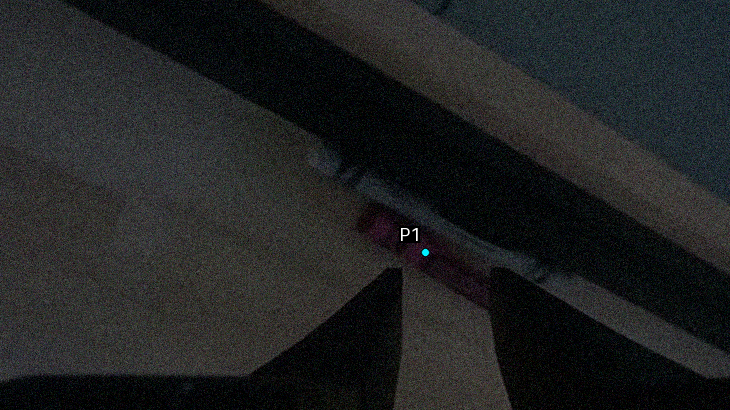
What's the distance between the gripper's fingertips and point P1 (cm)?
1.9 centimetres.
